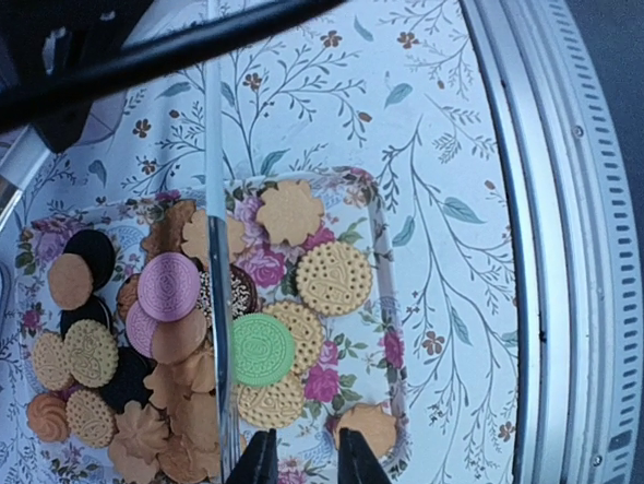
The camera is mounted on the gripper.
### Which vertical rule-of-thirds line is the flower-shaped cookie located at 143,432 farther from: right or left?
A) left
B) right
B) right

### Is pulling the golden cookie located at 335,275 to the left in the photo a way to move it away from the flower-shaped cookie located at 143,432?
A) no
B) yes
A) no

